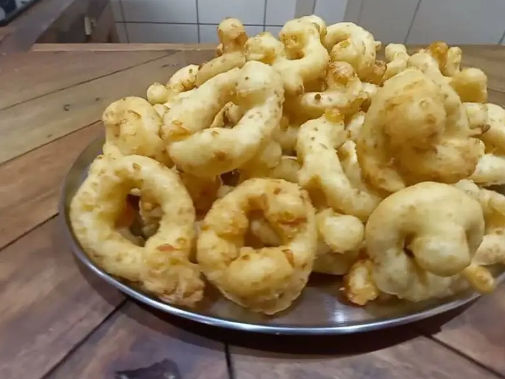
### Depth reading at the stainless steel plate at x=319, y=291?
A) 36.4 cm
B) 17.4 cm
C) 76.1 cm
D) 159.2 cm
A) 36.4 cm

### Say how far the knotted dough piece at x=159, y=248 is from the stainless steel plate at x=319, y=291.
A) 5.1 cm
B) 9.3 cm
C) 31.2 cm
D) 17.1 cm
B) 9.3 cm

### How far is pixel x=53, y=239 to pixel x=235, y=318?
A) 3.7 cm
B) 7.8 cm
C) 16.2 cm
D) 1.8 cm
C) 16.2 cm

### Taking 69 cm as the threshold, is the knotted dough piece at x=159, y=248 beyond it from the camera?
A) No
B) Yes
A) No

